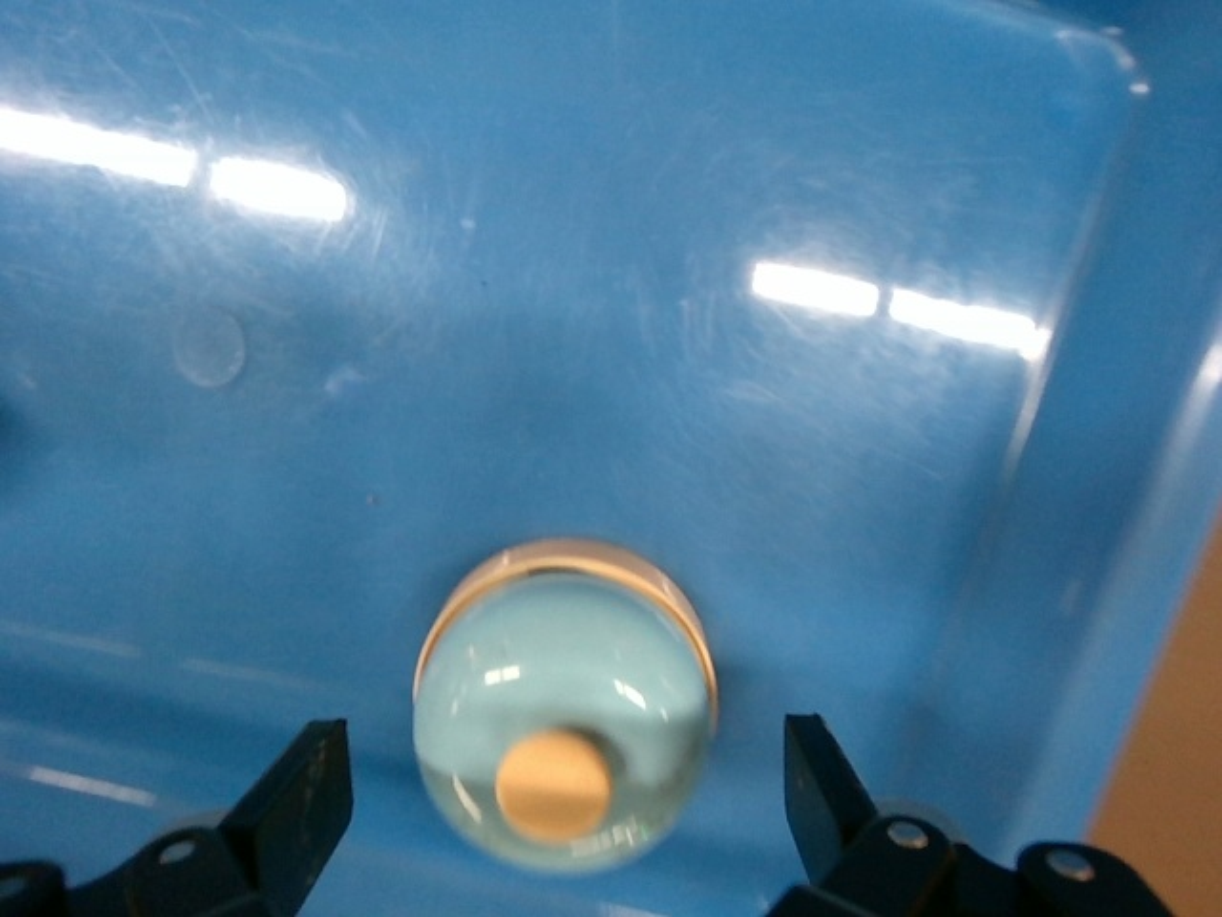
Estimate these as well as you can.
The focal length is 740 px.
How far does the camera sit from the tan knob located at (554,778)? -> about 12.4 cm
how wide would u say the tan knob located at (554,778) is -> about 2.0 cm
